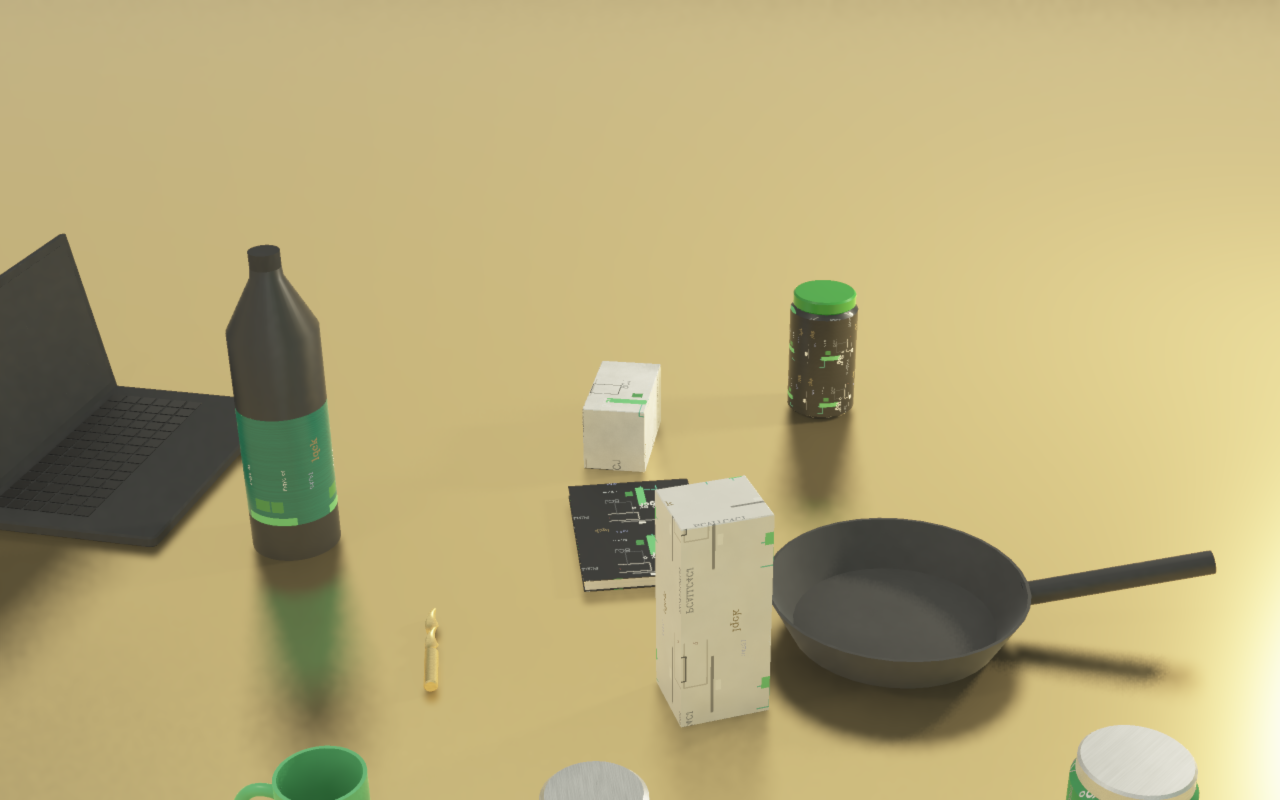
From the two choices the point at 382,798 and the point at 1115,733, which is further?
the point at 382,798

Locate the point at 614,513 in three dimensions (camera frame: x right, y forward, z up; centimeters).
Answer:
(-2.6, 172.2, -11.6)

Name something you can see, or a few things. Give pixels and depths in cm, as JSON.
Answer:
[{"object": "laptop", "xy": [90, 424], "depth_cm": 191.2}, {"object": "pan", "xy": [924, 597], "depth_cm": 159.4}]

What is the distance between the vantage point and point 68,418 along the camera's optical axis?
6.253 ft

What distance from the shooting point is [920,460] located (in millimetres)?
1842

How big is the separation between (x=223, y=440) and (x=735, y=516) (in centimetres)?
74.8

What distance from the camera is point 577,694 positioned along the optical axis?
1470 millimetres

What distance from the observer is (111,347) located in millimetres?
2128

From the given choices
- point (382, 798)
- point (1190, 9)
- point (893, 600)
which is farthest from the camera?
point (1190, 9)

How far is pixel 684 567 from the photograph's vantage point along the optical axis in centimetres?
135.6

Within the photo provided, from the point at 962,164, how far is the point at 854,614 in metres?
1.335

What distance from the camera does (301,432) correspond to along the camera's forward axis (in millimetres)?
1615

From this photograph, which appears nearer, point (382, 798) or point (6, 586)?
point (382, 798)

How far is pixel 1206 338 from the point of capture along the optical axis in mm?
2119

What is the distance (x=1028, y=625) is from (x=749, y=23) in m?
2.242

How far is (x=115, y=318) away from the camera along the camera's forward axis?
7.246 ft

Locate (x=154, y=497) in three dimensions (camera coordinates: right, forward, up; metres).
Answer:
(-0.506, 1.762, -0.102)

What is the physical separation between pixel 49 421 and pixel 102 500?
0.560ft
